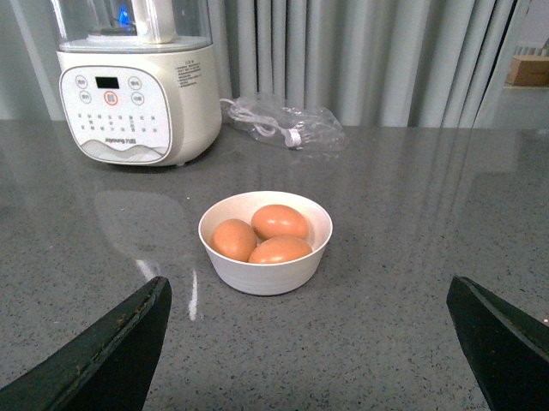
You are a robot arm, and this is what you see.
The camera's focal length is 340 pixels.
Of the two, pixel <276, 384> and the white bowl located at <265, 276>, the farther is the white bowl located at <265, 276>.
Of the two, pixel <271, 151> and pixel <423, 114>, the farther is pixel <423, 114>.
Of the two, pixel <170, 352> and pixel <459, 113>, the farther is pixel <459, 113>.
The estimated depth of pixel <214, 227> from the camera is 12 inches.
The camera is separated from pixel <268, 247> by 11 inches.
